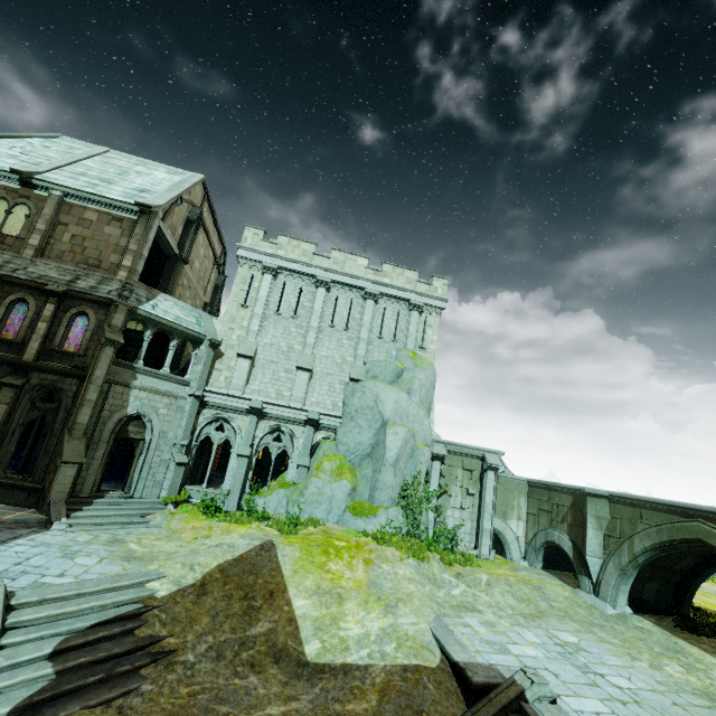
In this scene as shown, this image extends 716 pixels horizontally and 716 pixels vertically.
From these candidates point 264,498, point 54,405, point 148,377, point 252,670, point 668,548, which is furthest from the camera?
point 264,498

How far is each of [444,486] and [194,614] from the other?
48.7 feet

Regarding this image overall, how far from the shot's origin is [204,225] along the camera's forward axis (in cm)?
2659

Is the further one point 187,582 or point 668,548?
point 668,548

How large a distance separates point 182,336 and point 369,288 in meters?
11.5

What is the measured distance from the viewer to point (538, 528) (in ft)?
68.2

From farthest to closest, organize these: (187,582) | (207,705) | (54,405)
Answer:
(54,405), (187,582), (207,705)

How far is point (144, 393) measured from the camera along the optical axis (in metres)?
17.5

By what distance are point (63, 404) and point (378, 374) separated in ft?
49.5

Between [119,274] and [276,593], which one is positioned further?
[119,274]

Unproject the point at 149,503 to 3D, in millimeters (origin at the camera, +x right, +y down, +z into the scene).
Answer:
(-10008, 7003, 17172)

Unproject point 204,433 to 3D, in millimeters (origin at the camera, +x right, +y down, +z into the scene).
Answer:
(-8433, 4140, 19625)

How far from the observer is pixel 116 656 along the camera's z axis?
317 inches

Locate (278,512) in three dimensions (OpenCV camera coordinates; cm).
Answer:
(-413, 800, 1848)

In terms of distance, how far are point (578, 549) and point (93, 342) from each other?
25097 mm

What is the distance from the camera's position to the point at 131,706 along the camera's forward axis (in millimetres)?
7188

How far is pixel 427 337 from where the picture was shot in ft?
77.8

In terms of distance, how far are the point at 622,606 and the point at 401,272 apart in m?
20.5

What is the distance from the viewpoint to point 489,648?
10.2 metres

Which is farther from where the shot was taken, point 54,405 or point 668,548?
point 54,405

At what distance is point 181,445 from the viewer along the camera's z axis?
18.5 metres

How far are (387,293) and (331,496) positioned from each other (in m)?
12.9

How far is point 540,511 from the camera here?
20.9 meters
